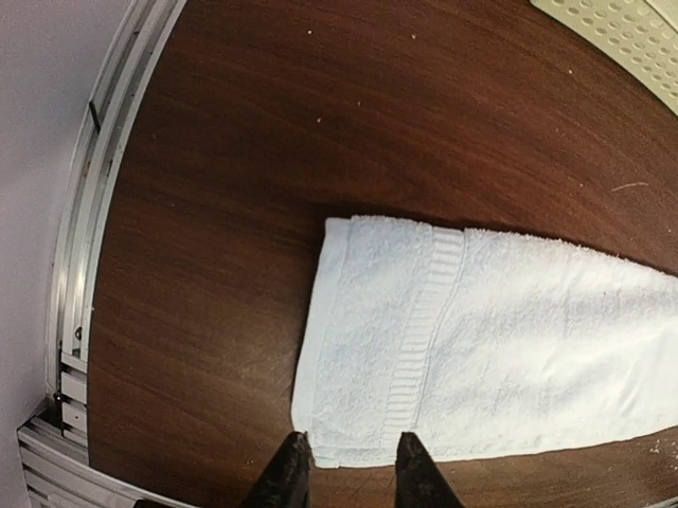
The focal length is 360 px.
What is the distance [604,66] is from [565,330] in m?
0.222

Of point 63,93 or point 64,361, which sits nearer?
point 63,93

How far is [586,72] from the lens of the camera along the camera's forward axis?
0.212 m

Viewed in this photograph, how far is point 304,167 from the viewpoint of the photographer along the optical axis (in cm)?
19.9

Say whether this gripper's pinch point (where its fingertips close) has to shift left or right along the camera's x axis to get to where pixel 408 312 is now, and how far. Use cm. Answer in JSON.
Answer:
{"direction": "right", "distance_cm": 3.6}

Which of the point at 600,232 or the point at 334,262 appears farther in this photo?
the point at 600,232

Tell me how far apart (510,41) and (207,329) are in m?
0.283

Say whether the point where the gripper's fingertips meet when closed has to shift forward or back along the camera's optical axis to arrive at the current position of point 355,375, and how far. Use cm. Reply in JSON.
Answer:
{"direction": "forward", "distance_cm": 12.4}

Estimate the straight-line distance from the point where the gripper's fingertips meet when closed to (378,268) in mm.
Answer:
124

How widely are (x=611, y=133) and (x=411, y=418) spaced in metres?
0.270

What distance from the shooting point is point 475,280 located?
214 mm

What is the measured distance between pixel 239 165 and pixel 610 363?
12.80 inches

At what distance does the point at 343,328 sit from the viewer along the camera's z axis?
0.211m

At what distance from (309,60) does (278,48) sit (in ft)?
0.071

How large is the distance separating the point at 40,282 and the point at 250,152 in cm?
20.9

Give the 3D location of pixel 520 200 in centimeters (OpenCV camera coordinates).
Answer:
(11.6, -4.3, 21.7)

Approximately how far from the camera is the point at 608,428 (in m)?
0.256

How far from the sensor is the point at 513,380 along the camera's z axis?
23.0cm

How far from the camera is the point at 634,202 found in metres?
0.231

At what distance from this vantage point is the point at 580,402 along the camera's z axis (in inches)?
9.59

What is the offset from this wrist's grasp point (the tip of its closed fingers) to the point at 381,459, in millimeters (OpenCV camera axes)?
(23, 87, 136)

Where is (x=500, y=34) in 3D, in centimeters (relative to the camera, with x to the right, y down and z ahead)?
(10.8, -16.3, 20.0)

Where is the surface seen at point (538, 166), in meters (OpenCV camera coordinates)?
(0.132, -0.068, 0.216)

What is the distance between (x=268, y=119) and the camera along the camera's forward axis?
0.193 m
